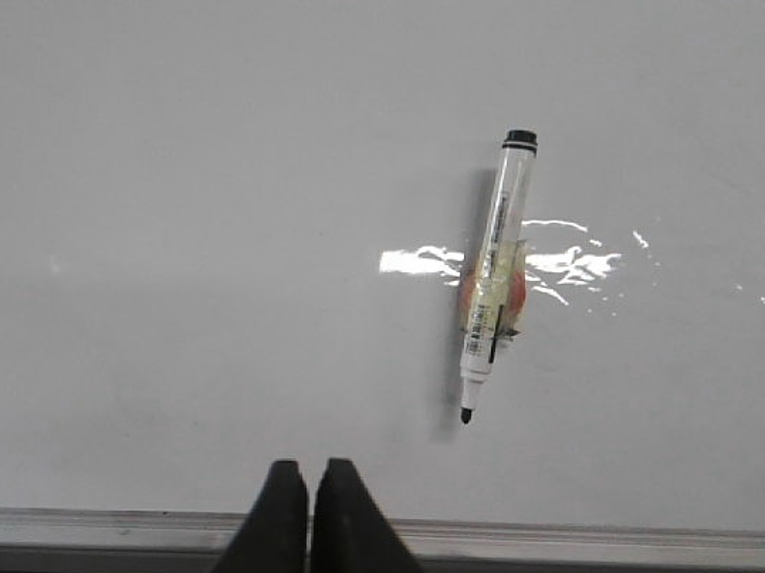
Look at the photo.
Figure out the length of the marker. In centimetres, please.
About 13.5 centimetres.
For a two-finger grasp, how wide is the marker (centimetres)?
About 1.7 centimetres.
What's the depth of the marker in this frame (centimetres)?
About 31.7 centimetres.
